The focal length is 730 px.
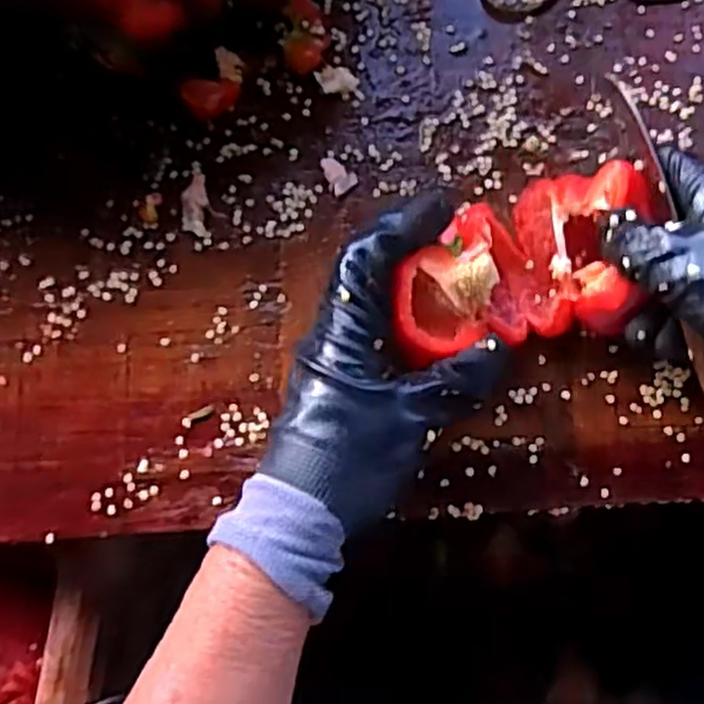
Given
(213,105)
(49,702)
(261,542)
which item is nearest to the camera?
(261,542)

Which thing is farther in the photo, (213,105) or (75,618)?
(75,618)

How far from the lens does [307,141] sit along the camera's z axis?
0.418 meters

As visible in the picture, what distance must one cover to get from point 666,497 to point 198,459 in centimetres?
24.8

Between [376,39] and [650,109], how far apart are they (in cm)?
16.2

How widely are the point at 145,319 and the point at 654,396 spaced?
277 millimetres

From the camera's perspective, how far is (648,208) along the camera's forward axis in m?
0.336

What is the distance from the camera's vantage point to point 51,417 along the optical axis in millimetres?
424

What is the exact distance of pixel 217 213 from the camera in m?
0.419

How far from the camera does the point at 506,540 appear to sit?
696 millimetres

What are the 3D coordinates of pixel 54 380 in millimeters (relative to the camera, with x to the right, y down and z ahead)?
(-152, 14, 426)

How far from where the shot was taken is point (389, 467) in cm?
30.7

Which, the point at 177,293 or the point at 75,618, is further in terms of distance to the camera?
the point at 75,618

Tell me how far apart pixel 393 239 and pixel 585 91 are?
17.1 centimetres

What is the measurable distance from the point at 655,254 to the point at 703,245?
0.067 ft

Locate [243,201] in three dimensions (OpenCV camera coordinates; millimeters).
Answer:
(-55, -84, 420)

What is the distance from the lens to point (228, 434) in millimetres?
405

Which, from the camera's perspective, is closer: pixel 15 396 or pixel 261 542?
pixel 261 542

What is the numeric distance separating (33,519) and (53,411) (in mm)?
56

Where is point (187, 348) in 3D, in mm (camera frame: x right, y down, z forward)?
(-84, -3, 416)

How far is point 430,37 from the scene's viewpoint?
41.5 centimetres

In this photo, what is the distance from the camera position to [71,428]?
1.380 ft

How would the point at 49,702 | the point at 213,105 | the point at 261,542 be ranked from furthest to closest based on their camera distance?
the point at 49,702, the point at 213,105, the point at 261,542
